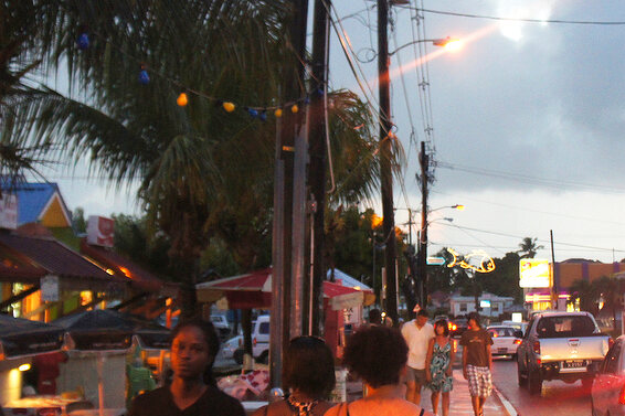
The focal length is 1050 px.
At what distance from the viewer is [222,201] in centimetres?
1924

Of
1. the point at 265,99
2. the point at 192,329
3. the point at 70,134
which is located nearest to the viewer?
the point at 192,329

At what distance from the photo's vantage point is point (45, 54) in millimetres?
9021

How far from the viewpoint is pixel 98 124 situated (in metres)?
17.0

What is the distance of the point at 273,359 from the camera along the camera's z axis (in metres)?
11.7

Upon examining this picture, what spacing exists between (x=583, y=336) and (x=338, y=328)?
596 centimetres

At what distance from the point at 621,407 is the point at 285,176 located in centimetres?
469

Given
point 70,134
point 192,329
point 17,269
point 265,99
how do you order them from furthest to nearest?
point 17,269 → point 70,134 → point 265,99 → point 192,329

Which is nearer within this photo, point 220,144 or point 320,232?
point 320,232

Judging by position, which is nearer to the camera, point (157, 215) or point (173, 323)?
point (157, 215)

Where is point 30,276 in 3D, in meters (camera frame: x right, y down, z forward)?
(-5.73, 1.39, 22.06)

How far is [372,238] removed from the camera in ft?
125

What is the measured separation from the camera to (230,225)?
28.7 meters

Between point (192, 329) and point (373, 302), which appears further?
point (373, 302)

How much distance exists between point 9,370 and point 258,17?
24.0 ft

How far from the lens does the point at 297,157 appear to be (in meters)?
11.8

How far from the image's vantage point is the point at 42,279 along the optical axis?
65.9 ft

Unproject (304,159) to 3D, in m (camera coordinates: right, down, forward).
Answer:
(-0.09, -0.55, 11.89)

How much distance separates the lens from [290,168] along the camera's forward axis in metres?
11.9

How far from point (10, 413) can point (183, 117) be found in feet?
22.5

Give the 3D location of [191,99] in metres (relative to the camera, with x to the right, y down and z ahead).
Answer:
(-2.03, -1.83, 17.90)

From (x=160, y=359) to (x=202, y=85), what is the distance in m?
11.3

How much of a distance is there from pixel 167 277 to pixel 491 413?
24.2 meters
